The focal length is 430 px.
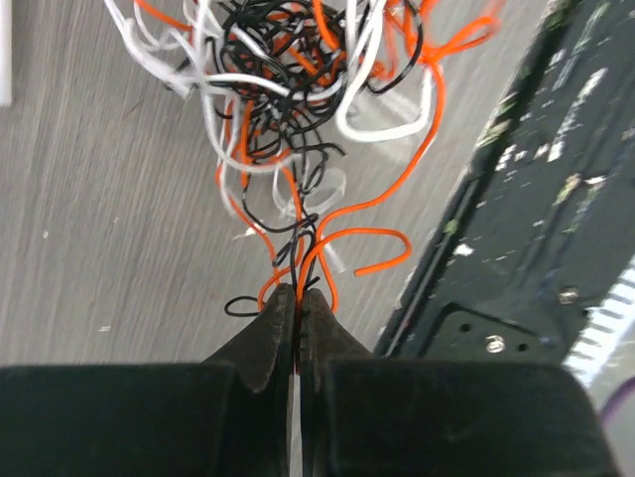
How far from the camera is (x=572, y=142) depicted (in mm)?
242

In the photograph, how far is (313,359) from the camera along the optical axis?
0.083 meters

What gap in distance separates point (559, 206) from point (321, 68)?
160mm

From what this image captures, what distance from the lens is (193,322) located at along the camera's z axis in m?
0.273

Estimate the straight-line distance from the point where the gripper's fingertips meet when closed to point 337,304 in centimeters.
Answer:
12.6

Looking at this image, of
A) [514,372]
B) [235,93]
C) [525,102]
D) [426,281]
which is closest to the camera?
[514,372]

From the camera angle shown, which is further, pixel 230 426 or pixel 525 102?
pixel 525 102

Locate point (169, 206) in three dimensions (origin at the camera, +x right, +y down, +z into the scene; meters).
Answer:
(-0.087, -0.019, 0.248)

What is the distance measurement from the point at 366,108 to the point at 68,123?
16.5 centimetres

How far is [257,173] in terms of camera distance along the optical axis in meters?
0.244

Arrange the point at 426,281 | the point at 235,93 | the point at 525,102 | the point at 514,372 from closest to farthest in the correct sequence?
the point at 514,372
the point at 235,93
the point at 525,102
the point at 426,281

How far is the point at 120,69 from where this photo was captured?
224 millimetres

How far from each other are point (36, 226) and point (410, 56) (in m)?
0.235

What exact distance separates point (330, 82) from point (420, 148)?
0.222 ft

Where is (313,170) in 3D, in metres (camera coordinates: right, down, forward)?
(-0.003, -0.038, 0.243)

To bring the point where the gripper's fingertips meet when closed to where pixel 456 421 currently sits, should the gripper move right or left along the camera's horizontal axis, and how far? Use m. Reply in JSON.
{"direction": "right", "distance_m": 0.018}

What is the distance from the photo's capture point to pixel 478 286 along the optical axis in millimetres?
268

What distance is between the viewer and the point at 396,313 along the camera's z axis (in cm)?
27.5

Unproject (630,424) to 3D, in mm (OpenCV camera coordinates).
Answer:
(218, 130, 303)

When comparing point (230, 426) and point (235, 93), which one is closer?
point (230, 426)

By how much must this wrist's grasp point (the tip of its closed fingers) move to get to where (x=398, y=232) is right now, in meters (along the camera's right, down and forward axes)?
(0.056, -0.023, 0.108)

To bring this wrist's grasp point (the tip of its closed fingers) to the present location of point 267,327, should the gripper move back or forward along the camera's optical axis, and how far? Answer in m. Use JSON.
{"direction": "back", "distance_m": 0.047}

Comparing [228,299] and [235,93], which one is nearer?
[235,93]

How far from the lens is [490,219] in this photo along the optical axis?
10.06 inches

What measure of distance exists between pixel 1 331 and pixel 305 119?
0.787 ft

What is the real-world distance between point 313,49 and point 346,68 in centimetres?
2.2

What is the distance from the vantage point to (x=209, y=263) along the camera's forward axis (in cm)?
26.1
